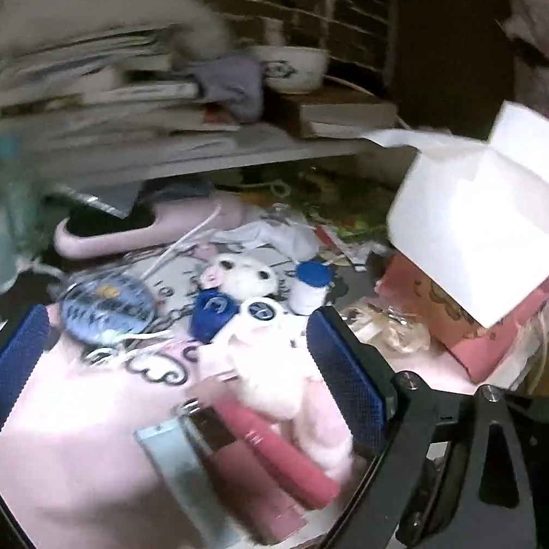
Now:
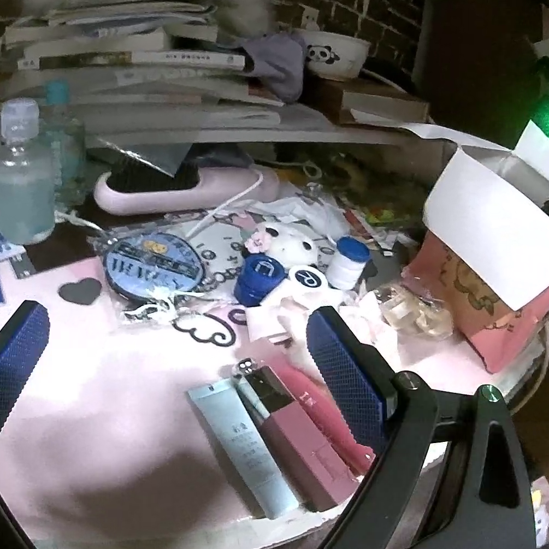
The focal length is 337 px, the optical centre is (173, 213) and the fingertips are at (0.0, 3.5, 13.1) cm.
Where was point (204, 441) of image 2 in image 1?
[152, 477]
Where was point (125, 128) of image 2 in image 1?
[79, 172]
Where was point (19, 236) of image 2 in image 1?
out of view
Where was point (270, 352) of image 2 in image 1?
[218, 390]
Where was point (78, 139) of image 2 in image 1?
[34, 188]
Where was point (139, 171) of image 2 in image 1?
[96, 213]
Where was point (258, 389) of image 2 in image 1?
[202, 428]
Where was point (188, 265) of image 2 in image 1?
[140, 307]
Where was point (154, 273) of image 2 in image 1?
[105, 318]
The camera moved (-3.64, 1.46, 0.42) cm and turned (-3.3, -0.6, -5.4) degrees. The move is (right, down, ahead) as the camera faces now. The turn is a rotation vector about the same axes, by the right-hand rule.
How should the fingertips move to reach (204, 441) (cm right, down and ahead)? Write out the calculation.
Match in image 1: (152, 477)
Lens distortion: too large to triangulate
Estimated depth ≈ 13.5 cm
Right of the camera ≈ 1.5 cm
Down from the camera ≈ 11.0 cm
Offset = (right, down, depth) - fingertips = (1.5, 11.0, 13.5) - (0.0, 3.5, 13.1) = (1.5, 7.5, 0.4) cm
If I closed now, would that point be between the fingertips? no
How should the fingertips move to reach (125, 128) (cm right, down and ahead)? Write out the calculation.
Match in image 1: (79, 172)
Lens distortion: small
With the camera's turn undone = (79, 172) rotated by (3.3, 0.6, 5.4) degrees = (87, 144)
Shift in x = 87 - 125 = -38 px
Pixels from centre = 87 - 173 = -86 px
Depth = (focal length · move right - pixels from centre · move ahead) / shift = (337 · (-3.64) - (-86) · 0.42) / (-38) = (-1226.68 - (-36.12)) / (-38) = -1190.56 / (-38) = 31.3 cm
Right of the camera ≈ -4.6 cm
Down from the camera ≈ -8.1 cm
Offset = (right, down, depth) - fingertips = (-4.6, -8.1, 31.3) - (0.0, 3.5, 13.1) = (-4.6, -11.6, 18.2) cm
If I closed now, would that point be between the fingertips? no
